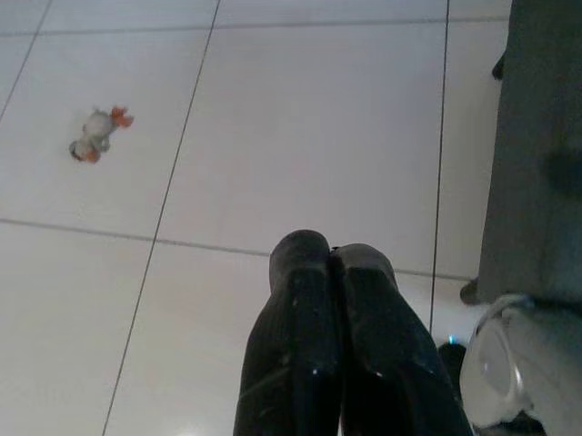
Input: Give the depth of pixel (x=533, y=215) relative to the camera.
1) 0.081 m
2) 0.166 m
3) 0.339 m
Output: 3
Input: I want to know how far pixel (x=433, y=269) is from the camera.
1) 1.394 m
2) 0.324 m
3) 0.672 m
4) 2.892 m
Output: 3
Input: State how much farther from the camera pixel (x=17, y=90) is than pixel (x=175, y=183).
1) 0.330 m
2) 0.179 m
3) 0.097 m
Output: 2
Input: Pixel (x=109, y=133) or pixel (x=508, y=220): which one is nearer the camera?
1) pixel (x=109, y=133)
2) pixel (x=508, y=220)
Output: 2
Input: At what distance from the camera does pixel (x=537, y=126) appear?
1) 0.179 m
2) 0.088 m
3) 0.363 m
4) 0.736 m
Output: 3
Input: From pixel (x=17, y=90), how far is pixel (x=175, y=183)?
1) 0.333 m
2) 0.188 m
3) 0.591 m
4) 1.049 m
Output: 3
